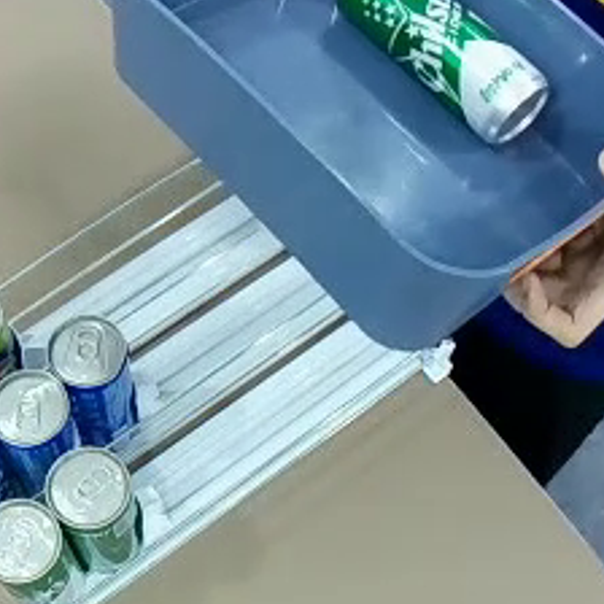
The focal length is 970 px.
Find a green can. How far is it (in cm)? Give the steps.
Position in the image: (90, 494)
Opposite edges: (63, 525), (133, 490)
Span in the image = sqrt((133 - 63)^2 + (525 - 490)^2) = 78 px
True span ≈ 4.7 cm
Distance from the camera = focal length * true span / span in the image = 970 * 4.7 / 78 = 58.4 cm
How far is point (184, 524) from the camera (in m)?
0.710
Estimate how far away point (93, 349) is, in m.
0.612
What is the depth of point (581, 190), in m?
0.526
